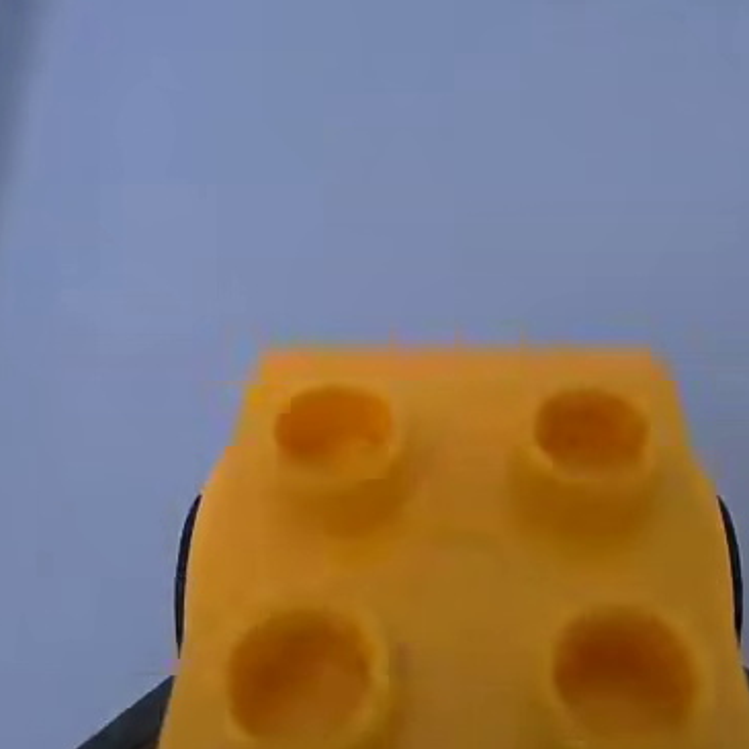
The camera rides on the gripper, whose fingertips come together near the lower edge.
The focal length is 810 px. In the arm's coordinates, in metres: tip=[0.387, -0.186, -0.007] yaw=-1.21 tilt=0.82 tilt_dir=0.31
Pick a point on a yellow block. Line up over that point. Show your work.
Yellow block: pixel (457, 559)
Spot straight below the gripper: (462, 717)
Gap right in the picture ≈ -0.002 m
Gap up in the picture ≈ 0.012 m
Picture right, in the arm's axes = (cos(yaw), sin(yaw)) = (cos(-1.21), sin(-1.21)) = (0.353, -0.936)
Picture up, in the arm's axes = (-sin(yaw), cos(yaw)) = (0.936, 0.353)
Move = gap right * picture right + gap up * picture up = -0.002 * (0.353, -0.936) + 0.012 * (0.936, 0.353) = (0.011, 0.006) m
Goal = tip + move = (0.387, -0.186) + (0.011, 0.006) = (0.398, -0.180) m
Length of the move = sqrt(0.011^2 + 0.006^2) = 0.013 m
Lined up to begin with (within 0.02 m)? 0.013 < 0.02, so yes
